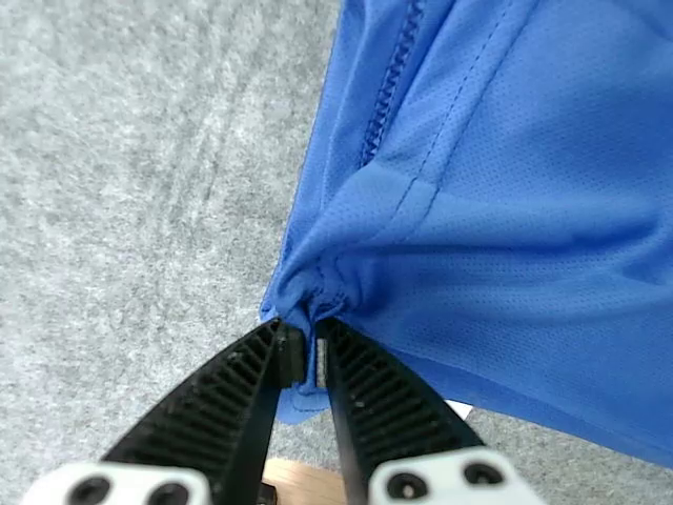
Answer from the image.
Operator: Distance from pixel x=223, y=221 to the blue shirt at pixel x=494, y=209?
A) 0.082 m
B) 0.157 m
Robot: A)
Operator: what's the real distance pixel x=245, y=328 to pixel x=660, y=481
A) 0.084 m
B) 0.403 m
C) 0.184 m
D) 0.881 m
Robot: C)
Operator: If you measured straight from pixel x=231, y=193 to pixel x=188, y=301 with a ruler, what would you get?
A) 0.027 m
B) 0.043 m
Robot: B)
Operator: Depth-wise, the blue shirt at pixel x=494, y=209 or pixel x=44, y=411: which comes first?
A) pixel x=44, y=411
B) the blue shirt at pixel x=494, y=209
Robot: B)
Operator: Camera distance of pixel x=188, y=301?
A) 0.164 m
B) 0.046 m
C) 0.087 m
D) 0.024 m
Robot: A)
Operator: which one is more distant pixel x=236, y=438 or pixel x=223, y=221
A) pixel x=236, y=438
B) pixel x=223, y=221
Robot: B)
